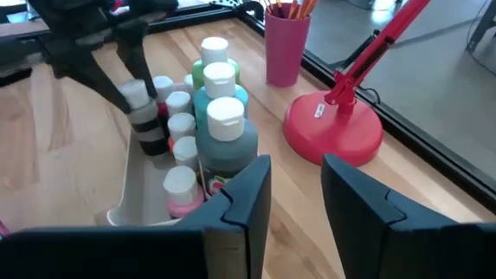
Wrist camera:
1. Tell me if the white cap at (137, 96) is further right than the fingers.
No.
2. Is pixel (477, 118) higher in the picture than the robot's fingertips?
Yes.
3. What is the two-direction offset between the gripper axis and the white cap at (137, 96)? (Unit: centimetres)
Left: 15.3 centimetres / down: 2.3 centimetres.
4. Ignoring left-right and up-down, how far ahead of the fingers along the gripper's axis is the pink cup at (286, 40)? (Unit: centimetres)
37.5 centimetres.
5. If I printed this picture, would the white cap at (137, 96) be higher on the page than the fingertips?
Yes.
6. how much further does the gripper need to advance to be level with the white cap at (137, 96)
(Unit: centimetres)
18.3 centimetres.
